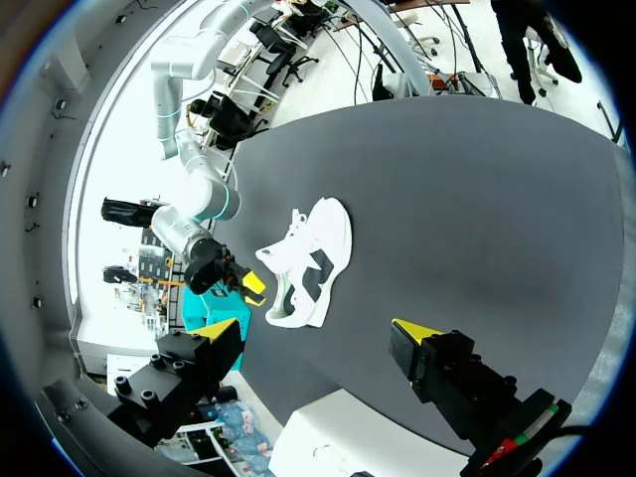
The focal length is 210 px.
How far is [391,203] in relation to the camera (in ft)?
1.264

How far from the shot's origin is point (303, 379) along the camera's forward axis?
0.458 metres

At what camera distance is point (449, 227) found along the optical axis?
11.81 inches

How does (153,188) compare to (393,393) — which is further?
(153,188)

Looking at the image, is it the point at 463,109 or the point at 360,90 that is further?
the point at 360,90

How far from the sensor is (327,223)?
1.347 feet

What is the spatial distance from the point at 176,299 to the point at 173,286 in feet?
0.875

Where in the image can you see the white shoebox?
(329, 438)

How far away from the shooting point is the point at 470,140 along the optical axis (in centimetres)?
27.6

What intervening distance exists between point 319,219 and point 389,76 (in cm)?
118.8

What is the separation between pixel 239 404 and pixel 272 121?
12.454 ft

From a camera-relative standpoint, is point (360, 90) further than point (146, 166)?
No

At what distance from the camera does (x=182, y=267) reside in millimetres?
2952

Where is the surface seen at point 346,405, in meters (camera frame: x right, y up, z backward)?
(0.059, -0.316, -0.318)

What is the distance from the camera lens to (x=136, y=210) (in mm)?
1678

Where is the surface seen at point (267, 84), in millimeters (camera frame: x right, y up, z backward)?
(-874, 2878, -2931)

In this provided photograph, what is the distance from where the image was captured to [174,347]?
6.2cm

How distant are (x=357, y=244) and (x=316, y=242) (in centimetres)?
8.7
